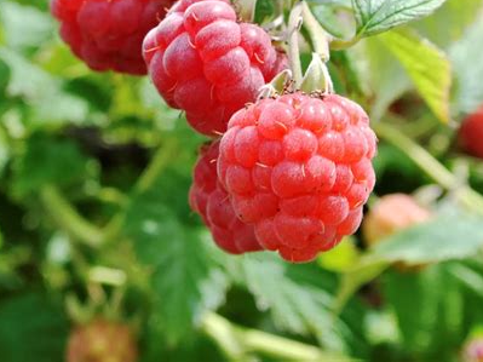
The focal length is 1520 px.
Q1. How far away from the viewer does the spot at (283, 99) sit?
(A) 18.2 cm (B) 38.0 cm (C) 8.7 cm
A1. A

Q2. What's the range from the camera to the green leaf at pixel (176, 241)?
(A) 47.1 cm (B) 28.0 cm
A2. B

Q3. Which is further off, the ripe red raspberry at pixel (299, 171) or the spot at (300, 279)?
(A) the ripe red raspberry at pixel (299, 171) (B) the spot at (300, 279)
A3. B

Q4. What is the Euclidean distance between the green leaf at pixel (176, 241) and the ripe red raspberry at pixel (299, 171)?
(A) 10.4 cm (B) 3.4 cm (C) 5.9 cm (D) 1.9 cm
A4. A

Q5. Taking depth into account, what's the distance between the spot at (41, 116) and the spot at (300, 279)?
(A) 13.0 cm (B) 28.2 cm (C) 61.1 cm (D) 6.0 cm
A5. D

